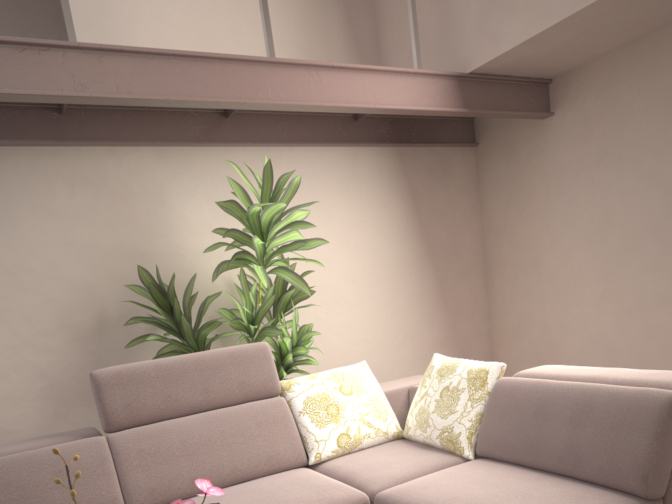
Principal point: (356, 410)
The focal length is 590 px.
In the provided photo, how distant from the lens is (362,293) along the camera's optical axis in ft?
13.2

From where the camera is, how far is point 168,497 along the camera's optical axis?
2369mm

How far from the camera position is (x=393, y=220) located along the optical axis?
4074mm

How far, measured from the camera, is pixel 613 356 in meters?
3.73

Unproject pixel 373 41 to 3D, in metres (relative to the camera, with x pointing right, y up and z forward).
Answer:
(0.12, 2.46, 3.96)

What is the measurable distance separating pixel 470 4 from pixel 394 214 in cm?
125

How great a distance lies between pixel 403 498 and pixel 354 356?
204 cm

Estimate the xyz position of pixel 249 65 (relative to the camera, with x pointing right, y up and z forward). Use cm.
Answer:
(-50, 160, 276)

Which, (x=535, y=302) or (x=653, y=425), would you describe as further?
(x=535, y=302)

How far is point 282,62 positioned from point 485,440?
2015 millimetres

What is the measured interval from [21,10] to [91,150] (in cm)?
231

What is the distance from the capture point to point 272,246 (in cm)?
305

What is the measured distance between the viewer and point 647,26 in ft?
9.93

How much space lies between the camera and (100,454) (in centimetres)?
232

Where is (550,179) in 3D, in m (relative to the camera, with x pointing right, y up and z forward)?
(1.26, 1.50, 3.86)

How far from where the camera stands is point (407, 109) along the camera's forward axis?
319 centimetres

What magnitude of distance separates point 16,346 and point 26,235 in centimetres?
56

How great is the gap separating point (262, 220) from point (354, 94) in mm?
842

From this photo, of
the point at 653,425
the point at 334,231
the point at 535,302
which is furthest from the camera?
the point at 535,302

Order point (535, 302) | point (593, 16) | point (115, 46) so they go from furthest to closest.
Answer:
point (535, 302) > point (593, 16) > point (115, 46)

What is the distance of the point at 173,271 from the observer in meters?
3.37

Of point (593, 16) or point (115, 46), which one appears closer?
point (115, 46)

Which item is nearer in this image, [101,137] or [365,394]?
[365,394]
